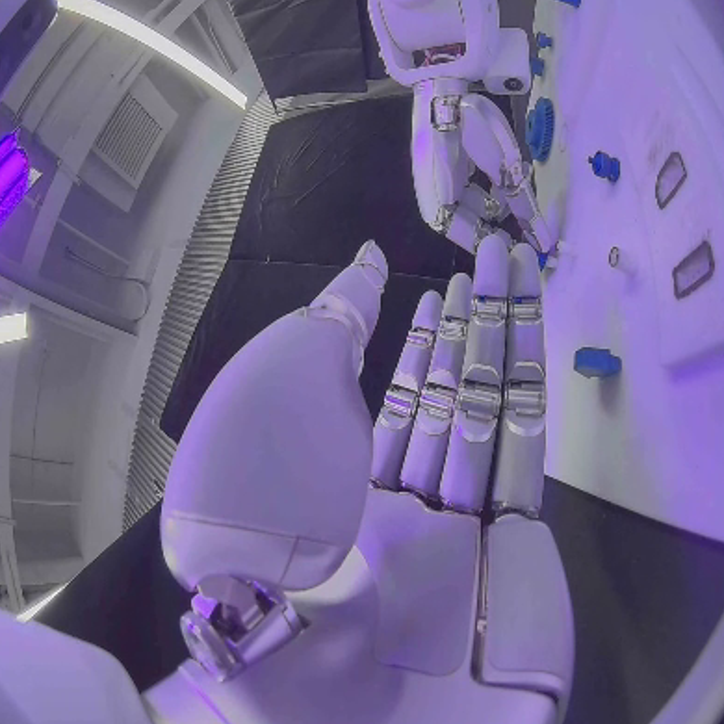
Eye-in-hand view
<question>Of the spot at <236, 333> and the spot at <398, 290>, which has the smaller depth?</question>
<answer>the spot at <398, 290></answer>
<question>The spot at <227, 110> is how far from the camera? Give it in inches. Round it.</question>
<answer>62 inches</answer>
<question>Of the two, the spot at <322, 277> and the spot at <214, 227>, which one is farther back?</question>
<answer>the spot at <214, 227></answer>
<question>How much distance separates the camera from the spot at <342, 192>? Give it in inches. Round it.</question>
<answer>38 inches</answer>
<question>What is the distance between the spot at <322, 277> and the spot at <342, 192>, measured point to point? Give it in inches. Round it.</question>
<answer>13 inches</answer>
